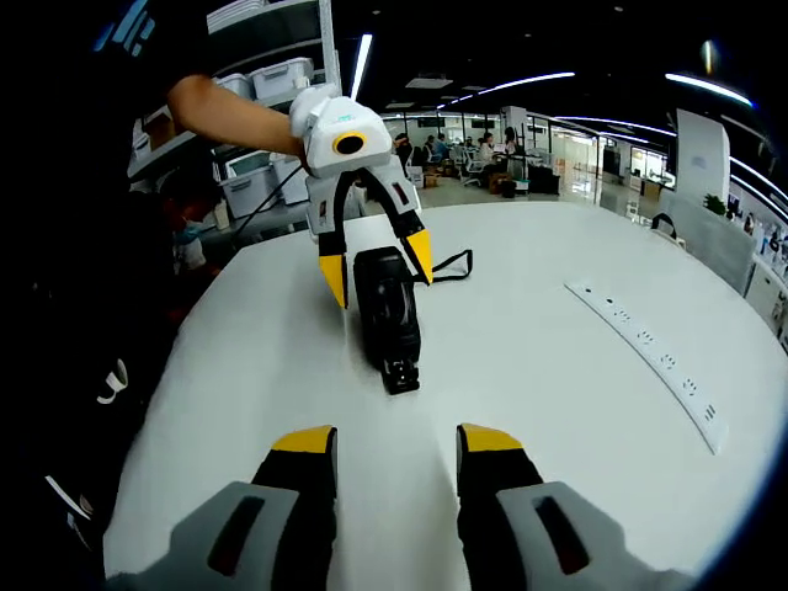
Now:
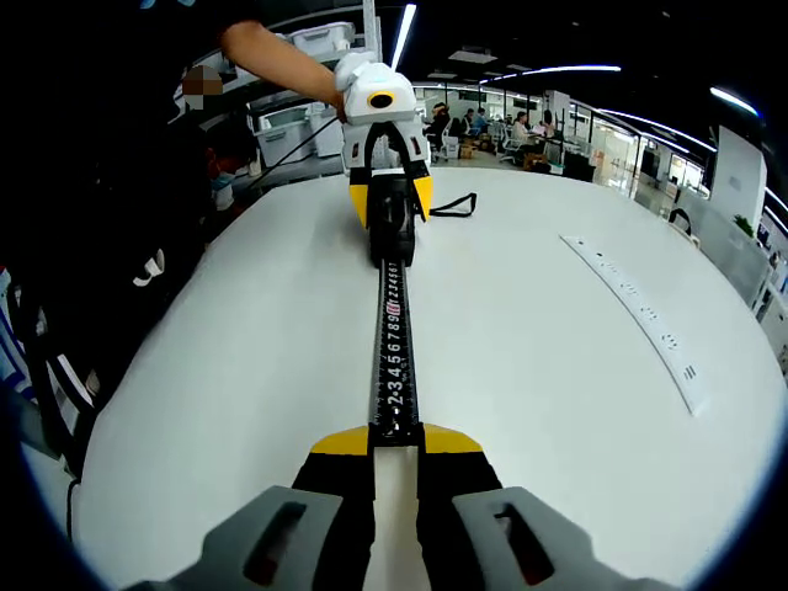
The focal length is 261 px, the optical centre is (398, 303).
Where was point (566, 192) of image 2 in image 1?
[551, 221]
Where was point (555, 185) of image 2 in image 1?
[536, 212]
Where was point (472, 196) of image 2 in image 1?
[467, 253]
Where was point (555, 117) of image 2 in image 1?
[515, 133]
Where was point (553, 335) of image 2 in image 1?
[584, 420]
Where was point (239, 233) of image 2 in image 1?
[209, 312]
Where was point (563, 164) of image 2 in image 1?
[527, 178]
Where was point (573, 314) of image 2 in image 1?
[598, 386]
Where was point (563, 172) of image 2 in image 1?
[529, 187]
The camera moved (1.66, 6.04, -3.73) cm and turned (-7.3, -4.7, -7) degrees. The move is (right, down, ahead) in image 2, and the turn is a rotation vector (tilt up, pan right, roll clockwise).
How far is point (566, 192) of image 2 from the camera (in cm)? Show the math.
Match in image 1: (551, 221)
Lens distortion: too large to triangulate
Depth ≈ 50.0 cm
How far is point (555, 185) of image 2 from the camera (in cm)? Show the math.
Match in image 1: (536, 212)
Lens distortion: too large to triangulate
Depth ≈ 55.0 cm
